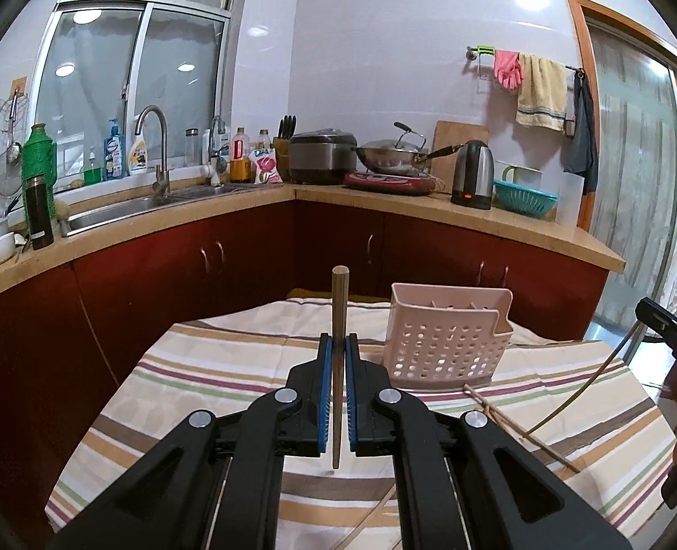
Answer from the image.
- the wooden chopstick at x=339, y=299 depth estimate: 113 mm.
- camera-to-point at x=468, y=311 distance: 308 mm.
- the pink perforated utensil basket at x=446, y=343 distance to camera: 332 mm.
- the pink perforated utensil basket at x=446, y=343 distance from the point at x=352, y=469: 197 mm.
